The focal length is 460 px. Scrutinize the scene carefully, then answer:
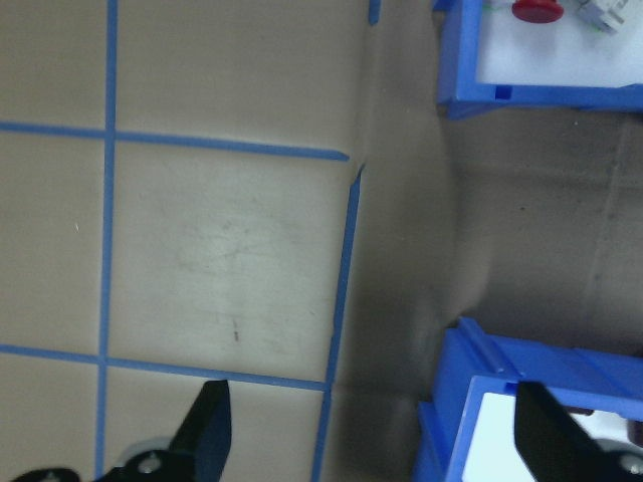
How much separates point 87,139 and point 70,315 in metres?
0.182

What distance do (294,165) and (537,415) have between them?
35.1cm

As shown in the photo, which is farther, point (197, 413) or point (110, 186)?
point (110, 186)

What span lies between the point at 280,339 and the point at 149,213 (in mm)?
182

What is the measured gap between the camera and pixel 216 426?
12.7cm

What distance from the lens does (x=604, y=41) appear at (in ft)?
1.305

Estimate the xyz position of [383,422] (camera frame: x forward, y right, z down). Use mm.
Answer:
(482, 60, 188)

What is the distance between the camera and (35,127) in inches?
17.72

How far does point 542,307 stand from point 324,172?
0.819ft

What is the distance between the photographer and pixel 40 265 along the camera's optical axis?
472 millimetres

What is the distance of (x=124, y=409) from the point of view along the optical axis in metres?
0.494

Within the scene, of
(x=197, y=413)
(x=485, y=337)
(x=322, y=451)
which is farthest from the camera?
(x=322, y=451)

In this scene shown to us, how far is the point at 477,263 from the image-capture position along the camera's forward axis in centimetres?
44.9

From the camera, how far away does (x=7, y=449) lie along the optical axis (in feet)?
1.671

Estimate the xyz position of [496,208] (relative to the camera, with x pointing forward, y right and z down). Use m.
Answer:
(0.440, 0.162, -0.031)

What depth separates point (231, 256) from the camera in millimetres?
461

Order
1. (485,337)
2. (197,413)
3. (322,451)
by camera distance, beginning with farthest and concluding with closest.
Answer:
(322,451) > (485,337) > (197,413)

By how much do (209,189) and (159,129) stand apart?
7.4 cm

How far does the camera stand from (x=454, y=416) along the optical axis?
1.224 feet

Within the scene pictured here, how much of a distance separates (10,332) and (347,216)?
0.373m

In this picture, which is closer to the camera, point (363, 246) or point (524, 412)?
point (524, 412)

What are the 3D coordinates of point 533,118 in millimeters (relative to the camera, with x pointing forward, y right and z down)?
(425, 191, -112)

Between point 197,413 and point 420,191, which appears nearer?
point 197,413
